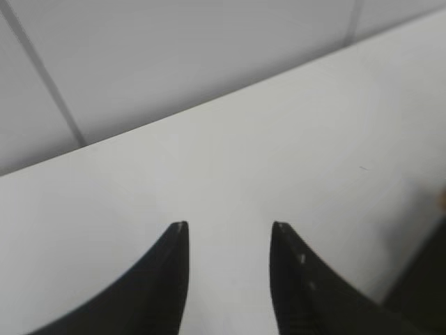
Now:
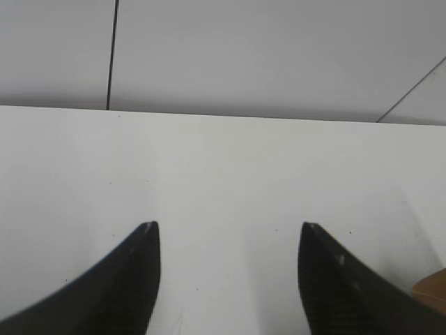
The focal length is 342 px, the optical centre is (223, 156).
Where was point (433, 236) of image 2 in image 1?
out of view
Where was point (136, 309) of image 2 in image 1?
on the gripper
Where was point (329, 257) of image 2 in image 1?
on the gripper
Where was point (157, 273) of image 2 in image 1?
on the gripper
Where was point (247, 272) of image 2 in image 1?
hidden
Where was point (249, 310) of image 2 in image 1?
hidden
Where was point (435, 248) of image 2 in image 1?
out of view
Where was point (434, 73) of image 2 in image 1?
out of view
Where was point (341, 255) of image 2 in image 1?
on the gripper
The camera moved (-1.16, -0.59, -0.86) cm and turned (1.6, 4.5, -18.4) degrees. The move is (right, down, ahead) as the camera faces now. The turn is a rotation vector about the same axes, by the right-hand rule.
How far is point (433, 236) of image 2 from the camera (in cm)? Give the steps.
In image 1: out of view, so can't triangulate
Depth by eye: about 33.6 cm
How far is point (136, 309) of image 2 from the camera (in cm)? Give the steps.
In image 1: it moves with the camera, so can't triangulate
Depth by eye: about 9.4 cm
